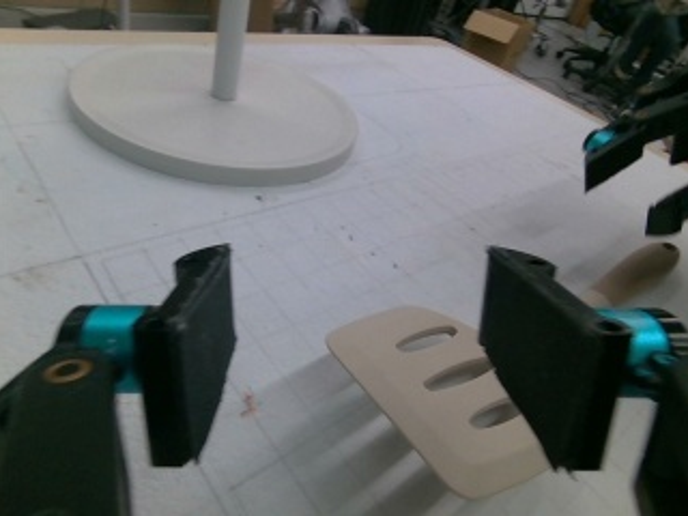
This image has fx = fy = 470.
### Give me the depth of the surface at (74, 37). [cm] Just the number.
38.8

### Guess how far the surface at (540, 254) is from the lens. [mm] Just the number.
314

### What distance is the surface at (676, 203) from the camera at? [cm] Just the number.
24.4

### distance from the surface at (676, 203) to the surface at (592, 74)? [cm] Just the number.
387.5

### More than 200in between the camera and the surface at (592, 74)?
No.

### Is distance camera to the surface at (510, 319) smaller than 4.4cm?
No.

